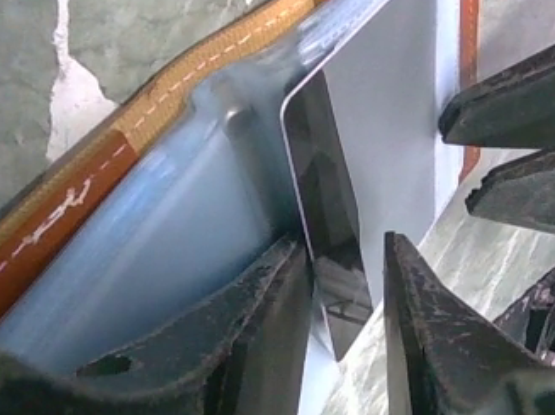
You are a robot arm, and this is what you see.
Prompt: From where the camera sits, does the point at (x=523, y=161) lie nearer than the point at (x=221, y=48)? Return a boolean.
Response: False

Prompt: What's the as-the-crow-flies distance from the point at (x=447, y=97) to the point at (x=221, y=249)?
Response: 8.3 centimetres

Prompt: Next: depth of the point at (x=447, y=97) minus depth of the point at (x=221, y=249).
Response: 5.0 centimetres

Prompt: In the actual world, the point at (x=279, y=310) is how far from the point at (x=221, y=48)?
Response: 4.5 centimetres

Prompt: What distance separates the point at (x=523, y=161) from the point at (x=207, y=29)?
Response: 7.7 centimetres

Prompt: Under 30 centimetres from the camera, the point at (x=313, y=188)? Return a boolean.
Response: True

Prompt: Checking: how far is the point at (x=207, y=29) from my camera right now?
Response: 11.3 centimetres

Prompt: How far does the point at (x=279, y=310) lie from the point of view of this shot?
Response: 11.2 centimetres

